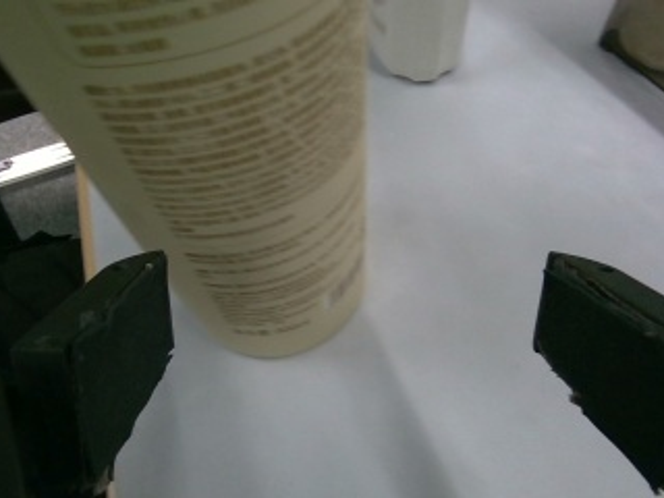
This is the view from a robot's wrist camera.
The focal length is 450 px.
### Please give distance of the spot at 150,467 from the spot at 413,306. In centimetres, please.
Approximately 11.8 cm

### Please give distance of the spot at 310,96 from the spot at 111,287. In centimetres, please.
Approximately 5.1 cm

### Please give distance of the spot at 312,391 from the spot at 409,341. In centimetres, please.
Approximately 4.3 cm

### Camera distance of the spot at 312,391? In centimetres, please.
Approximately 17.2 cm

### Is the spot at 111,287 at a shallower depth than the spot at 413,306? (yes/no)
Yes

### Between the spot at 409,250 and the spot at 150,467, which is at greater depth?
The spot at 409,250

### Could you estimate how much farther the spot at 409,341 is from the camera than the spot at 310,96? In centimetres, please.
Approximately 9.2 cm

